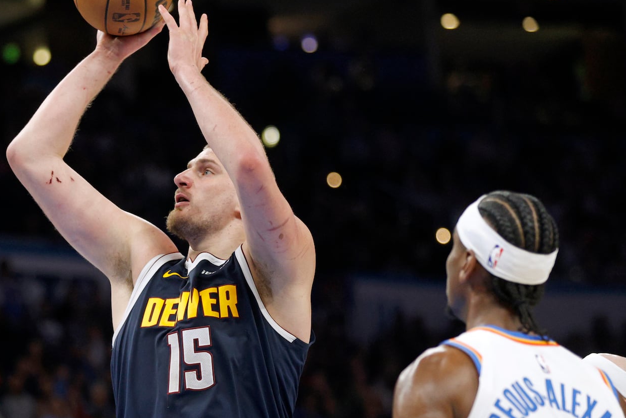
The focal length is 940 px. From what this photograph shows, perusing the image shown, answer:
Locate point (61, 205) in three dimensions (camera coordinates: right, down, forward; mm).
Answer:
(-922, -14, 3434)

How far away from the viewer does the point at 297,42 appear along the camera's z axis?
68.8ft

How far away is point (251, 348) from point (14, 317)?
8.71 metres

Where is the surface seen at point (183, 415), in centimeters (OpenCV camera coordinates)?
(-41, 65, 296)

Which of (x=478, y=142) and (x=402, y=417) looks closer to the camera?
(x=402, y=417)

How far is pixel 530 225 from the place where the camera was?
256 centimetres

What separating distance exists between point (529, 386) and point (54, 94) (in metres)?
2.16

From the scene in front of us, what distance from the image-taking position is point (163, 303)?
10.6 ft

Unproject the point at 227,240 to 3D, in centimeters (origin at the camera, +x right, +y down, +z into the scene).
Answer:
(-32, 12, 347)

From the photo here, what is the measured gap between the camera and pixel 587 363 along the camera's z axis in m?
2.65

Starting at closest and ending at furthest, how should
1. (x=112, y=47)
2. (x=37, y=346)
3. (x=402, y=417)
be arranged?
(x=402, y=417), (x=112, y=47), (x=37, y=346)

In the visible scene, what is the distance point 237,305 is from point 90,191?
2.58 ft

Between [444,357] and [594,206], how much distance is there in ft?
54.4

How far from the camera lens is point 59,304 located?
11772 millimetres

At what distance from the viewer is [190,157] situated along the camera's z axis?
15.1 m

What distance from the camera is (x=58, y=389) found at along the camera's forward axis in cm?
980

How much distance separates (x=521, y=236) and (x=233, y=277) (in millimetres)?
1093

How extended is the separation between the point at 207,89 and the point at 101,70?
0.76m

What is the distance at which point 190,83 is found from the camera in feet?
10.3

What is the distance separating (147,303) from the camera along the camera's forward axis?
3.26m

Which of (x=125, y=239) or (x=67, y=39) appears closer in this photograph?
(x=125, y=239)

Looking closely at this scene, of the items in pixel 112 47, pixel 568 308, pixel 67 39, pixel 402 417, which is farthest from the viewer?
pixel 67 39

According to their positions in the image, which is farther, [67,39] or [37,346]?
[67,39]
